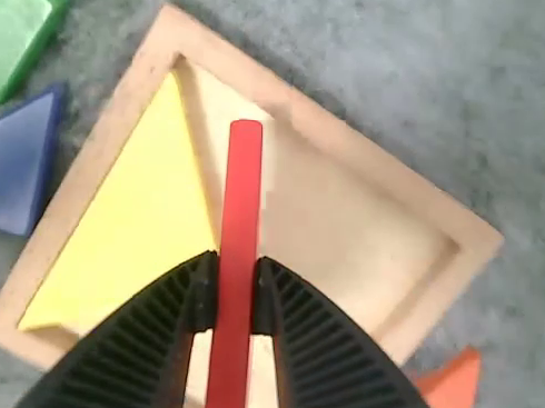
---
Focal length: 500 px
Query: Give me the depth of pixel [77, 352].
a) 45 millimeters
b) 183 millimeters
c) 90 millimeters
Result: c
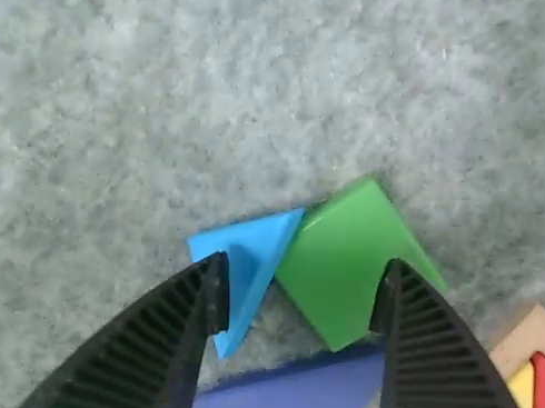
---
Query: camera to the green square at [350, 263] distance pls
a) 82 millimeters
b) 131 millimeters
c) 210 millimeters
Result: b
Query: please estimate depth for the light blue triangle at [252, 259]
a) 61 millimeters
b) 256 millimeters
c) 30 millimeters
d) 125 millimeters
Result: d
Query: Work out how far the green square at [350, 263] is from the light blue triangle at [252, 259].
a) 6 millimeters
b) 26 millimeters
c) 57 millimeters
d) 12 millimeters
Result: b
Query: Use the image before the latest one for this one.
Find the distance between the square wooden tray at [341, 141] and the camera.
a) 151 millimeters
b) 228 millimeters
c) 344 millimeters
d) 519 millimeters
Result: a
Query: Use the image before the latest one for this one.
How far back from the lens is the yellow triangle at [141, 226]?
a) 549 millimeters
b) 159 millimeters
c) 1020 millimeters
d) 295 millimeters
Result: b
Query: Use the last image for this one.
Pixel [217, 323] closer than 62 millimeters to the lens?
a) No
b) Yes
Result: a
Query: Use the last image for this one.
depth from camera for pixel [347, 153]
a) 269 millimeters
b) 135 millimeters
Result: b
